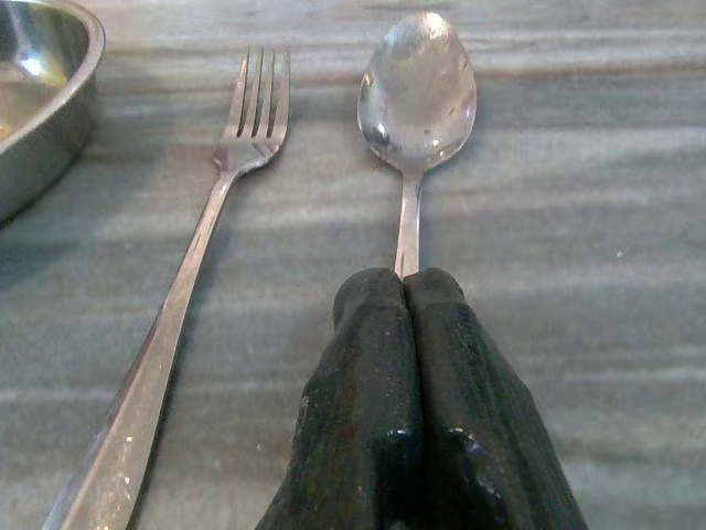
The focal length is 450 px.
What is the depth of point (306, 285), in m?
0.12
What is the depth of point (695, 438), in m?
0.09
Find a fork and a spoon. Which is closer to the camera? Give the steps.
Fork: pixel (99, 499), depth ≈ 8.5 cm
Spoon: pixel (417, 87), depth ≈ 15.5 cm
Compare the depths: 8.5 < 15.5
Closer: fork
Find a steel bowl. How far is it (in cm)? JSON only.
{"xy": [52, 41], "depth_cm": 17.1}
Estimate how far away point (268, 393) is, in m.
0.10
